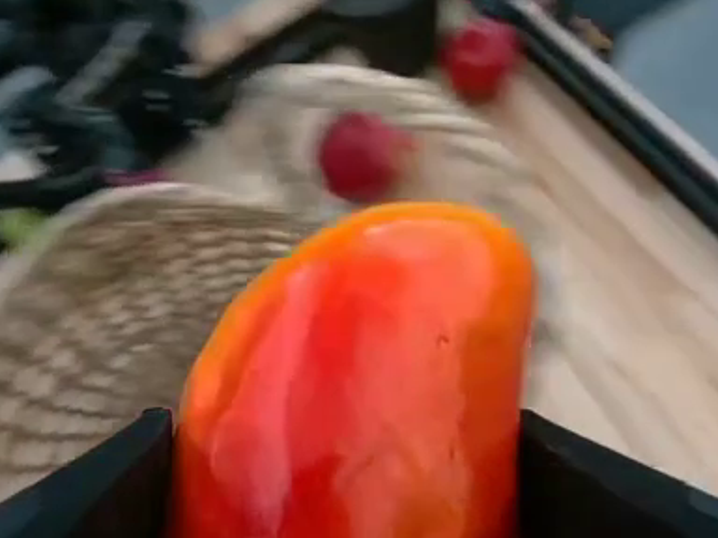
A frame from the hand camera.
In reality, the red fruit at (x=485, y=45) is 5.7 centimeters wide.
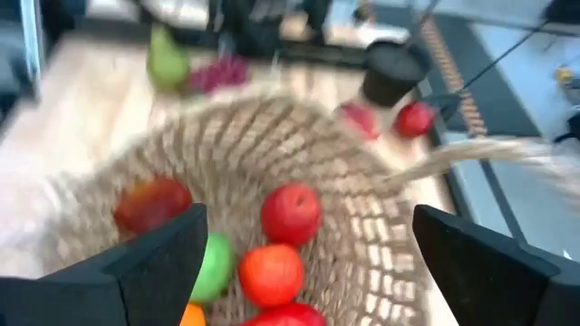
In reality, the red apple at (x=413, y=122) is 6.5 centimeters wide.
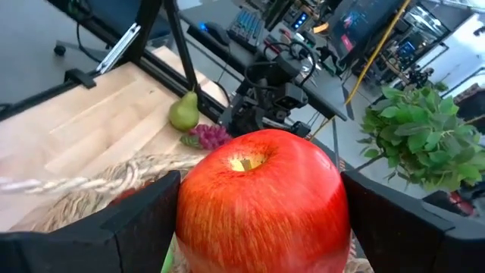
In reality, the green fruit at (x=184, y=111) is 7.0 centimeters wide.
